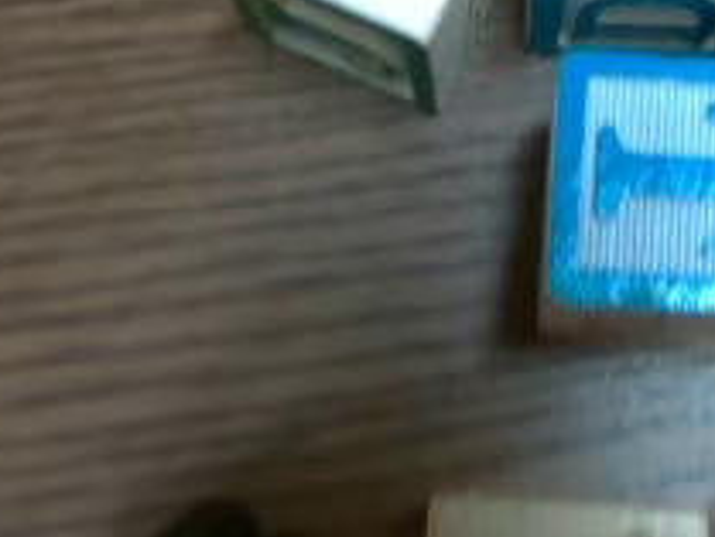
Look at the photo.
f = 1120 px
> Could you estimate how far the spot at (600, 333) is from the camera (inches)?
5.6 inches.
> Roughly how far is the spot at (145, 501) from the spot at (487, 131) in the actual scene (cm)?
6.7 centimeters.
